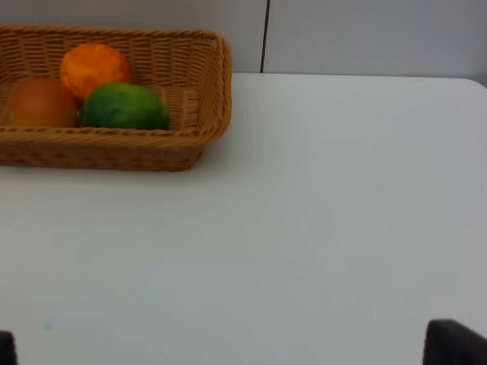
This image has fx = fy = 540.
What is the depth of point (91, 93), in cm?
53.3
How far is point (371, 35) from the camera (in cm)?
63.7
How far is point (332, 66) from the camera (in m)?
0.667
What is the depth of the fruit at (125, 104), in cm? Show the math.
Physical size ≈ 7.9 cm
Edge pixels: (85, 103), (166, 107)
Size in pixels = √((166 − 85)² + (107 − 103)²) = 81 px
Distance from the camera = focal length × physical size / size in pixels = 540 × 7.9 / 81 = 52.7 cm
